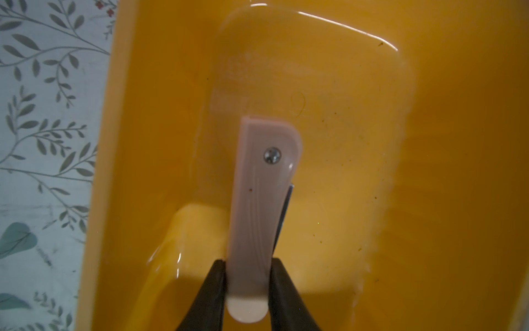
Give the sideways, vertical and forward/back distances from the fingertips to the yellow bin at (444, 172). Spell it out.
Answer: one hundred four millimetres to the right, thirty-nine millimetres up, twenty-five millimetres forward
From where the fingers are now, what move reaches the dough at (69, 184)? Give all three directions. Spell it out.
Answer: not visible
